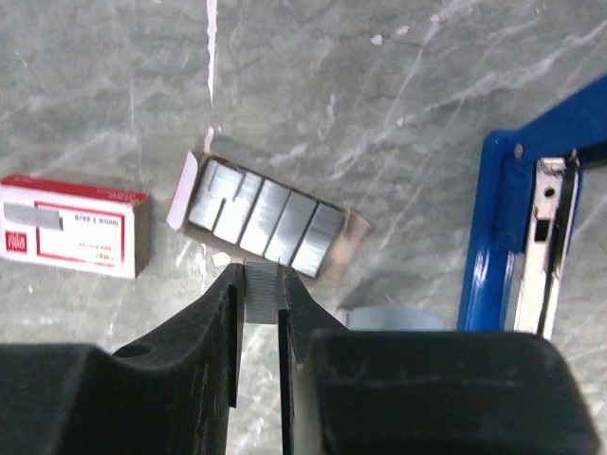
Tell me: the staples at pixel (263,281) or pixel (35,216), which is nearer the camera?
the staples at pixel (263,281)
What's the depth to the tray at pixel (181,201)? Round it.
7 inches
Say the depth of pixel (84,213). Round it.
7 inches
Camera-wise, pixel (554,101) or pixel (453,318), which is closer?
pixel (554,101)
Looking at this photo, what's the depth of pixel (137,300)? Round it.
8 inches
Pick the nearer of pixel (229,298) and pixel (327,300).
pixel (229,298)
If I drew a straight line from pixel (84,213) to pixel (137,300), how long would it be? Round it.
2 inches
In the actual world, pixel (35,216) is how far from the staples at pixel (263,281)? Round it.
5 inches
